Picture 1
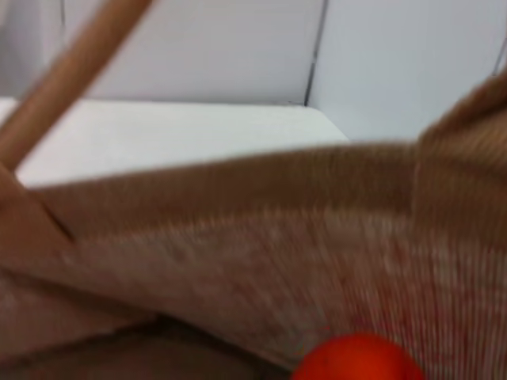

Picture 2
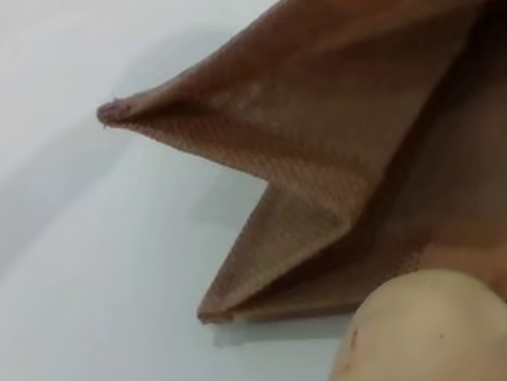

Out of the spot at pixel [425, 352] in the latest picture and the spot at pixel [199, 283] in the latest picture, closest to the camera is the spot at pixel [425, 352] in the latest picture.
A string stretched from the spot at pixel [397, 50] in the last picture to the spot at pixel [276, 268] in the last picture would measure 8.6 centimeters.
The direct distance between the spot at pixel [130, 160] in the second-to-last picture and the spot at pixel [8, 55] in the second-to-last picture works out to 28.9 centimeters.
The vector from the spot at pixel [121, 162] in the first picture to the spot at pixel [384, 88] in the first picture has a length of 32.9 centimeters.
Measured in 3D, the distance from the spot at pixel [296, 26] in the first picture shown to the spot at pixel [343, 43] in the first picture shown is 8.1 centimeters.
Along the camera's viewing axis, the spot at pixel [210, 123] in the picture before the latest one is 65.8 centimeters out.
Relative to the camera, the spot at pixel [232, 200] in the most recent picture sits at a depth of 43.1 centimeters.
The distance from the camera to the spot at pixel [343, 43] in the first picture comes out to 67.7 centimeters.
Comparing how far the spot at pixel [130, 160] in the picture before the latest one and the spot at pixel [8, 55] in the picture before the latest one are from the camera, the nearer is the spot at pixel [130, 160] in the picture before the latest one.
